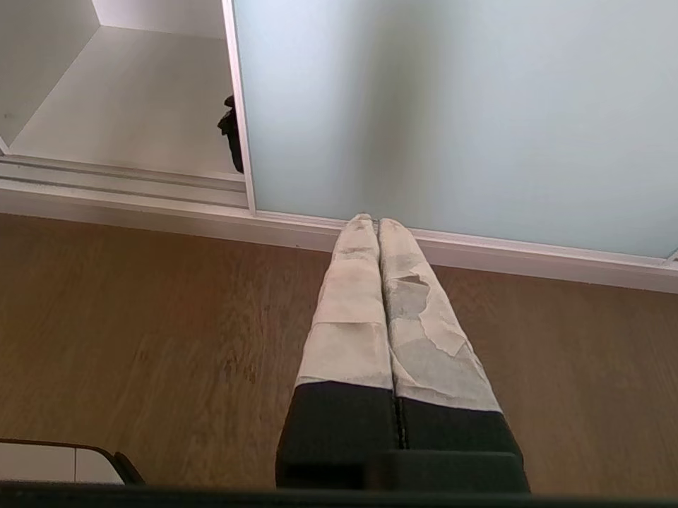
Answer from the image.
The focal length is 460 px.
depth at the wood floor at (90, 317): 0.78 m
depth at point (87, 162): 0.89 m
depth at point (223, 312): 0.81 m
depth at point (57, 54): 0.99 m
